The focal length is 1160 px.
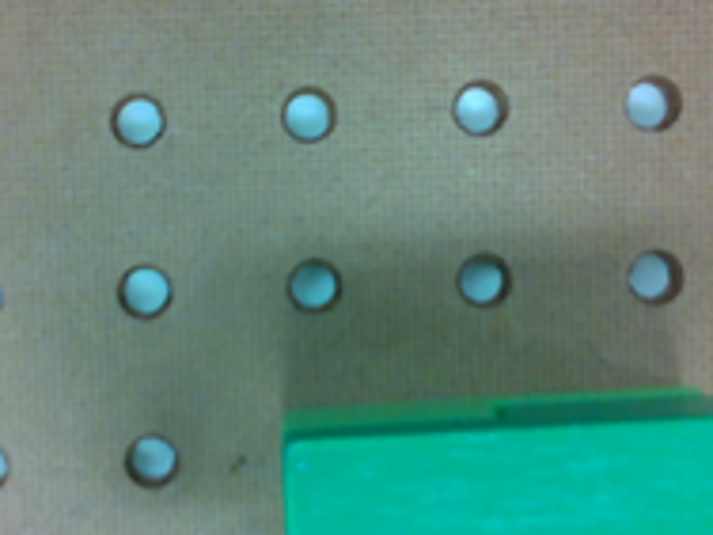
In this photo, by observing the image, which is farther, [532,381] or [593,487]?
[532,381]

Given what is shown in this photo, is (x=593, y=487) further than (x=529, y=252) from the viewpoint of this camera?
No

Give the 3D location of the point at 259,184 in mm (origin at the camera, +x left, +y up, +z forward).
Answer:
(14, 12, 171)

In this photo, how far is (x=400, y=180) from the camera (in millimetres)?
173

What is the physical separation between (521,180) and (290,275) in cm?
3.7

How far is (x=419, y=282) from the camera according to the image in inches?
6.82

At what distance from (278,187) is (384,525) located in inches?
2.20

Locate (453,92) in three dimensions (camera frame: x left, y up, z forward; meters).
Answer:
(-0.014, 0.026, 0.173)

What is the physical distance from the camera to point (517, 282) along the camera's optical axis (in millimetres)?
174

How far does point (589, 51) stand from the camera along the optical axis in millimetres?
174

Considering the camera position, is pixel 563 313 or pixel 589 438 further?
pixel 563 313

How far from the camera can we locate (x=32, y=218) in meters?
0.170

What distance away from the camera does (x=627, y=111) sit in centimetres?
17.6

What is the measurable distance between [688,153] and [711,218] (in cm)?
1.0

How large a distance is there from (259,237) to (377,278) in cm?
1.9

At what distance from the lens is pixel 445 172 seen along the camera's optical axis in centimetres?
17.3

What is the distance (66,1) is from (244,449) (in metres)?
0.071

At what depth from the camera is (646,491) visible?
141mm

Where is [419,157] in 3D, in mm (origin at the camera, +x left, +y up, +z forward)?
(-9, 16, 173)

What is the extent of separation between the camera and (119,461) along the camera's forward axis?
0.171 metres
